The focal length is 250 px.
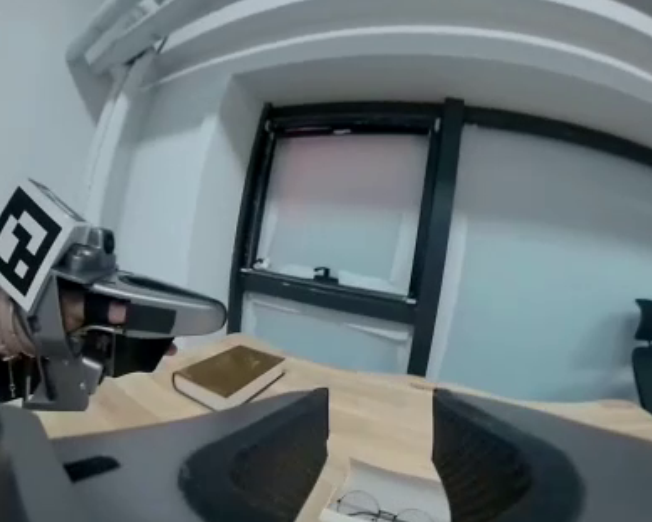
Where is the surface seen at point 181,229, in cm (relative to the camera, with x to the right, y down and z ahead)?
(-59.0, -12.8, 100.6)

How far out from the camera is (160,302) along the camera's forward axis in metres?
0.175

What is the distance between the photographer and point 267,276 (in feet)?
3.842

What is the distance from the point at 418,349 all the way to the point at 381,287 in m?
0.295

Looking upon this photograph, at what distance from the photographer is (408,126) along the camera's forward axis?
3.007 ft

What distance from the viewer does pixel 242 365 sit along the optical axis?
1.854ft

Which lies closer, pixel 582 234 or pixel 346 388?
pixel 346 388

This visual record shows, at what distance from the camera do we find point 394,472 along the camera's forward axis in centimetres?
30.7

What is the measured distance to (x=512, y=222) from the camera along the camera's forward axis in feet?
2.647

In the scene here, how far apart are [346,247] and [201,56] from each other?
1237 mm

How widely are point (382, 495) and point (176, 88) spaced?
1.720 metres

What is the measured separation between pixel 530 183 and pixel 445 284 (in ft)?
1.795

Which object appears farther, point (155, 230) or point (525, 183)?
point (155, 230)

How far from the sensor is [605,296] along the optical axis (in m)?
0.624

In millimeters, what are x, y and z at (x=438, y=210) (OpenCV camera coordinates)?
(399, -186, 840)

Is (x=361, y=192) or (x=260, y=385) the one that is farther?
(x=361, y=192)

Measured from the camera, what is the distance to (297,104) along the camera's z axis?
115.2cm
